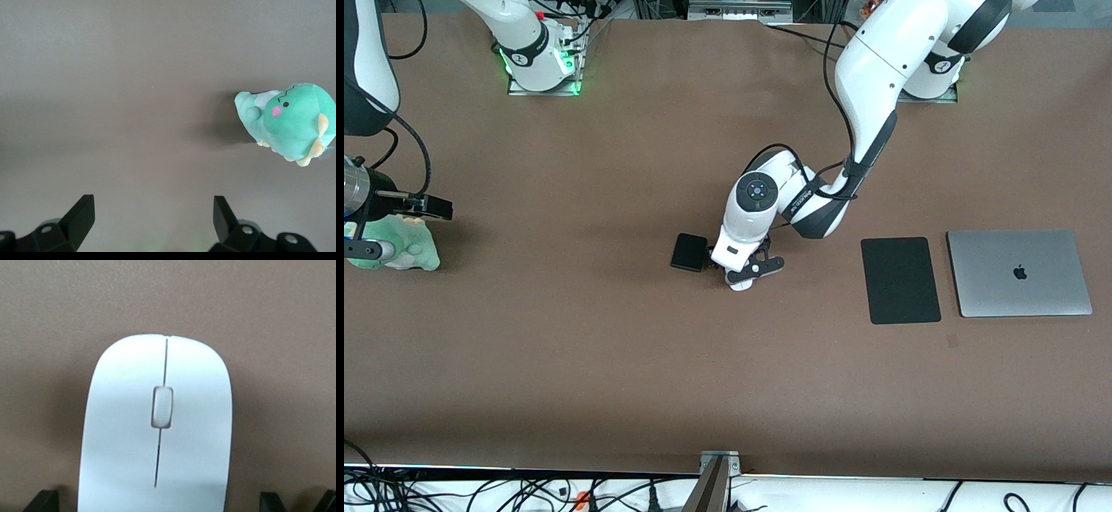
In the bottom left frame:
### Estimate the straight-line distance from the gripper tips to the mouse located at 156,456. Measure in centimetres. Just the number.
3.3

